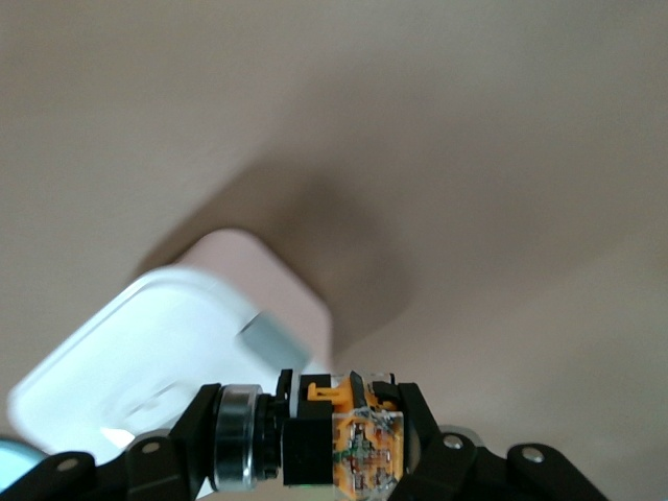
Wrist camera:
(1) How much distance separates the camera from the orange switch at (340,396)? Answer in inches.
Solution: About 5.6 in from the camera.
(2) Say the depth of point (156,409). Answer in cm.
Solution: About 40.0 cm.
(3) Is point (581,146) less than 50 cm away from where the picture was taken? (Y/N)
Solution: Y
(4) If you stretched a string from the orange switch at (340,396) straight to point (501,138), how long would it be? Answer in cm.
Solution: Close to 33.7 cm.
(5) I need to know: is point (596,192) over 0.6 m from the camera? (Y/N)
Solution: N
